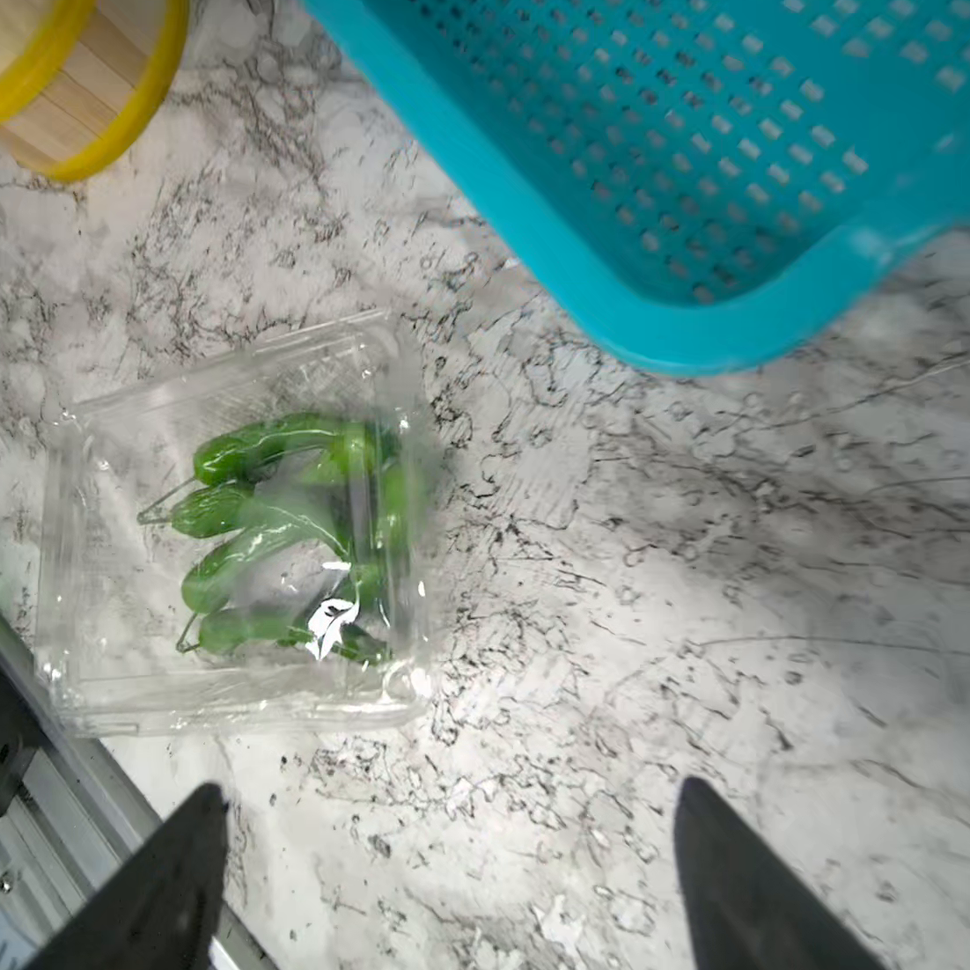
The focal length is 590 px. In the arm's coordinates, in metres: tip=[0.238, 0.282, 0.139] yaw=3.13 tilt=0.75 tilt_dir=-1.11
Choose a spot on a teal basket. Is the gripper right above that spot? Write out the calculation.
Teal basket: pixel (712, 141)
Spot straight below the gripper: (597, 701)
Error right in the picture ≈ 0.052 m
Error up in the picture ≈ 0.199 m
Picture right, in the arm's axes = (cos(yaw), sin(yaw)) = (cos(3.13), sin(3.13)) = (-1.000, 0.012)
Picture up, in the arm's axes = (-sin(yaw), cos(yaw)) = (-0.012, -1.000)
Move = error right × picture right + error up × picture up = 0.052 × (-1.000, 0.012) + 0.199 × (-0.012, -1.000) = (-0.054, -0.198) m
New position = tip + move = (0.238, 0.282) + (-0.054, -0.198) = (0.184, 0.084) m
Distance to move = √((-0.054)² + (-0.198)²) = 0.205 m
Lined up (within 0.02 m)? 0.205 ≥ 0.02, so no
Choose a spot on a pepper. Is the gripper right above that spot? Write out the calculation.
Pepper: pixel (242, 452)
Spot straight below the gripper: (597, 701)
Error right in the picture ≈ -0.146 m
Error up in the picture ≈ 0.092 m
Picture right, in the arm's axes = (cos(yaw), sin(yaw)) = (cos(3.13), sin(3.13)) = (-1.000, 0.012)
Picture up, in the arm's axes = (-sin(yaw), cos(yaw)) = (-0.012, -1.000)
Move = error right × picture right + error up × picture up = -0.146 × (-1.000, 0.012) + 0.092 × (-0.012, -1.000) = (0.145, -0.094) m
New position = tip + move = (0.238, 0.282) + (0.145, -0.094) = (0.383, 0.188) m
Distance to move = √(0.145² + (-0.094)²) = 0.173 m
Lined up (within 0.02 m)? 0.173 ≥ 0.02, so no
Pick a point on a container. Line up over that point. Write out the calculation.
Container: pixel (125, 662)
Spot straight below the gripper: (597, 701)
Error right in the picture ≈ -0.243 m
Error up in the picture ≈ 0.002 m
Picture right, in the arm's axes = (cos(yaw), sin(yaw)) = (cos(3.13), sin(3.13)) = (-1.000, 0.012)
Picture up, in the arm's axes = (-sin(yaw), cos(yaw)) = (-0.012, -1.000)
Move = error right × picture right + error up × picture up = -0.243 × (-1.000, 0.012) + 0.002 × (-0.012, -1.000) = (0.243, -0.005) m
New position = tip + move = (0.238, 0.282) + (0.243, -0.005) = (0.481, 0.277) m
Distance to move = √(0.243² + (-0.005)²) = 0.243 m
Lined up already (within 0.02 m)? 0.243 ≥ 0.02, so no
